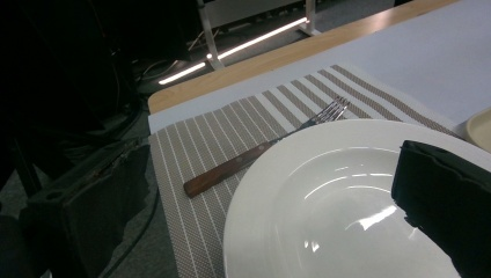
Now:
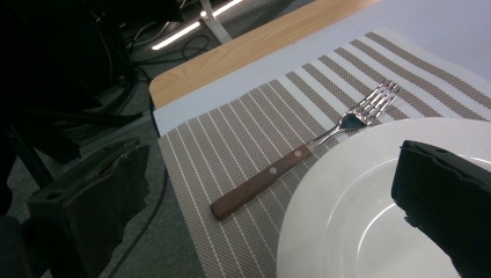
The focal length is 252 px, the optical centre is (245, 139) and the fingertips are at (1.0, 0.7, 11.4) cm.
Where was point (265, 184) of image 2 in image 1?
[231, 170]
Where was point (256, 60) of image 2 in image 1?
[241, 83]
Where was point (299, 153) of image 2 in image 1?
[262, 147]
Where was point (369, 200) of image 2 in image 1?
[311, 178]
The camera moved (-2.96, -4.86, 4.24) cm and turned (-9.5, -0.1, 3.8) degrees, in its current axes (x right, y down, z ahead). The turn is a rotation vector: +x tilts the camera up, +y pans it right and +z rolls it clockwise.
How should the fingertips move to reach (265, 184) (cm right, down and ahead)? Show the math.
In image 1: (231, 170)
Lens distortion: small
Without the rotation = (231, 170) rotated by (9.5, 0.1, -3.8) degrees = (232, 129)
Parallax in y = 129 - 184 = -55 px
Pixels from centre = 129 - 139 = -10 px
Depth = (focal length × move down - pixels from centre × move ahead) / parallax = (252 × (-4.86) - (-10) × 4.24) / (-55) = (-1224.72 - (-42.4)) / (-55) = -1182.32 / (-55) = 21.5 cm
Right of the camera = (x - centre x) × depth / focal length = (265 - 245) × 21.5 / 252 = 1.7 cm
Down from the camera = (y - centre y) × depth / focal length = (184 - 139) × 21.5 / 252 = 3.8 cm
From the fingertips = (right, down, depth) - fingertips = (1.7, 3.8, 21.5) - (1.0, 0.7, 11.4) = (0.7, 3.1, 10.1) cm
Would the fingertips close on that exact spot? no
